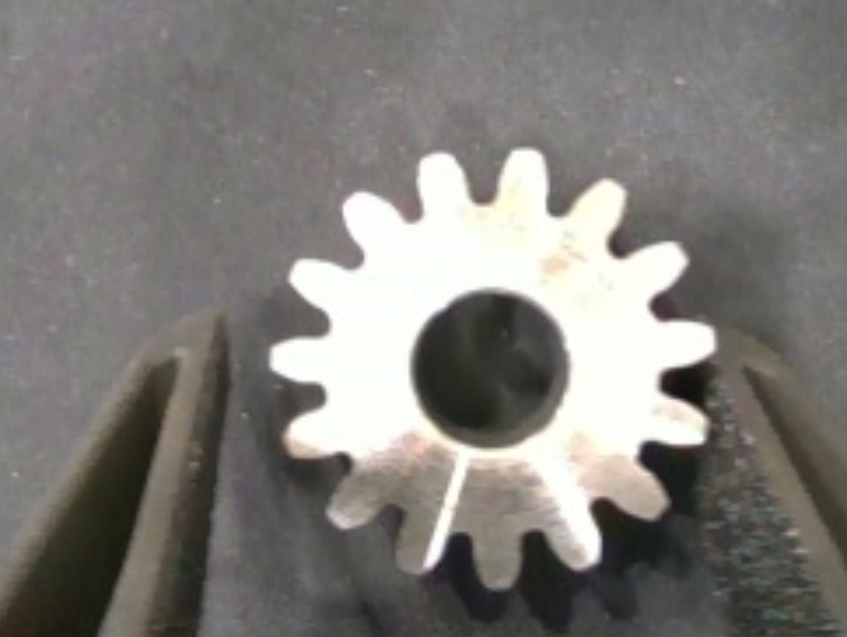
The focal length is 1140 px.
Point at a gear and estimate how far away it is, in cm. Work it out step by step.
Position in the image: (498, 351)
Opposite edges: (461, 528), (536, 151)
Apparent span = √((536 - 461)² + (528 - 151)²) = 384 px
Real span ≈ 3.9 cm
Depth = focal length · real span / apparent span = 1140 · 3.9 / 384 = 11.6 cm
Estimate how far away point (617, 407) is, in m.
0.114
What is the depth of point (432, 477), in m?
0.116
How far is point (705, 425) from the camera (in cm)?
11.3
